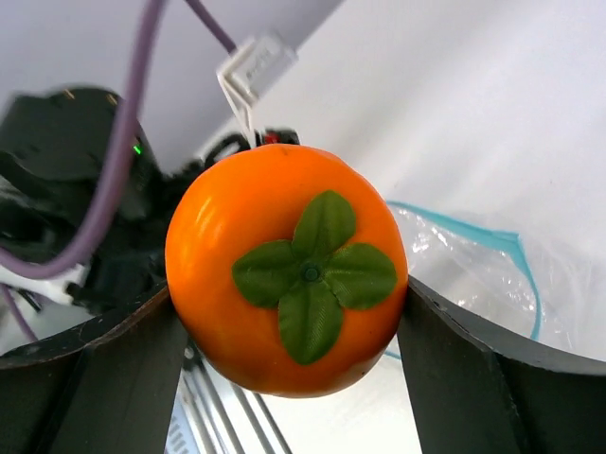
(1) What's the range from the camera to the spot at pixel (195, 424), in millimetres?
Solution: Around 433 mm.
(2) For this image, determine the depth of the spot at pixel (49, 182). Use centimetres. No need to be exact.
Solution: It's about 17 cm away.
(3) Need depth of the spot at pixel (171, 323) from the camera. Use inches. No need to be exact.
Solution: Around 5 in.
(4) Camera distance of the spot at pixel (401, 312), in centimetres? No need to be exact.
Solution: I'd estimate 12 cm.
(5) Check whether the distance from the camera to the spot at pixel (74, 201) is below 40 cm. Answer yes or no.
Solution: Yes
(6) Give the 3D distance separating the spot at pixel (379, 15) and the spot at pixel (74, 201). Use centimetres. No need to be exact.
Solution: Just about 59 cm.
